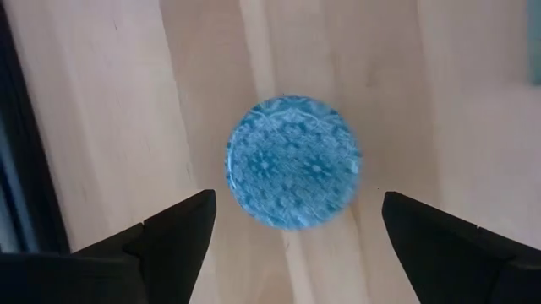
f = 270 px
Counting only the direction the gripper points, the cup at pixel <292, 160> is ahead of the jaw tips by 1.5 centimetres.
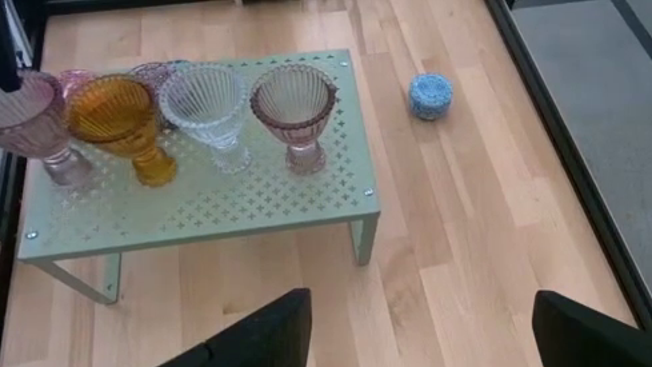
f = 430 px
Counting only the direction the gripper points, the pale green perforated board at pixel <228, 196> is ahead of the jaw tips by 29.8 centimetres.
